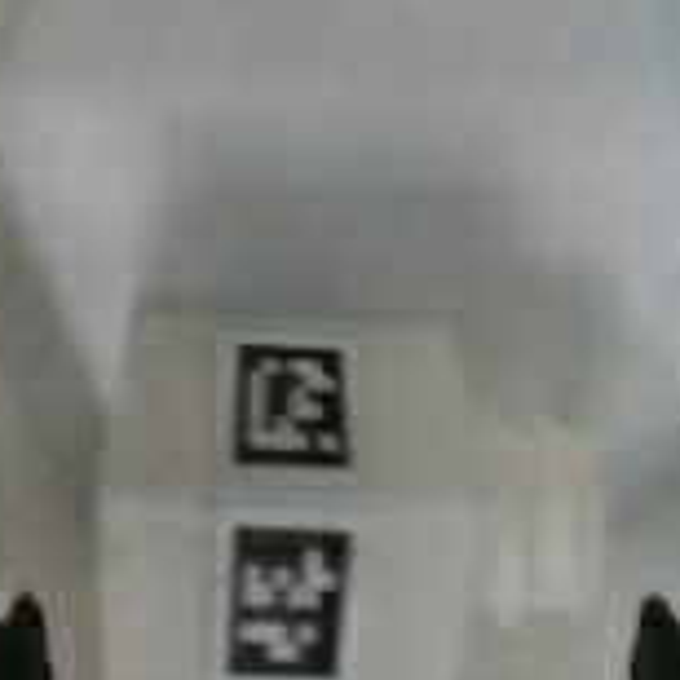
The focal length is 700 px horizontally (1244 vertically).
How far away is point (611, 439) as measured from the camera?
6.21 inches

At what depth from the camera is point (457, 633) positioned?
126 mm

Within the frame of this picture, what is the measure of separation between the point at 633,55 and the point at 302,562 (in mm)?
78

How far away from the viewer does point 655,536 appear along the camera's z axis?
0.526 feet

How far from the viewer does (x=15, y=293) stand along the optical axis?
130 millimetres

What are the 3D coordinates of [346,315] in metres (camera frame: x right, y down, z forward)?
(0.001, -0.003, 0.140)

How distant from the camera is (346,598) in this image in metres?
0.121

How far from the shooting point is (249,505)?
113mm

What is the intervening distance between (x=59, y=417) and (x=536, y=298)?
98 millimetres

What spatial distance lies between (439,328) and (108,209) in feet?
0.216

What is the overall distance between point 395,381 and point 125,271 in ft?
0.172

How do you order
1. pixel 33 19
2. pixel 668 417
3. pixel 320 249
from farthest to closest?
pixel 668 417 → pixel 320 249 → pixel 33 19

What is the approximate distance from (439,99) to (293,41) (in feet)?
0.090

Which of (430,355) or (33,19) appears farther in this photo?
(430,355)

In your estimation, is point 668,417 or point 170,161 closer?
point 170,161

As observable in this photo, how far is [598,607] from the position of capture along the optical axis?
15.8cm

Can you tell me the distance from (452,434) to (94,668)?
2.98 inches

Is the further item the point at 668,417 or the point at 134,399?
the point at 668,417

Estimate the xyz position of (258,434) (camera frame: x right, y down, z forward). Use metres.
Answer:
(-0.014, 0.009, 0.120)

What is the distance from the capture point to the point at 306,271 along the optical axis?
0.136 meters

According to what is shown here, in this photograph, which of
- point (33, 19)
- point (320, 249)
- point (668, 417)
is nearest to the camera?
point (33, 19)

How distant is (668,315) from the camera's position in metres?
0.149

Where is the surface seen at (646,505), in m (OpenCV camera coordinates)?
(0.069, 0.021, 0.164)
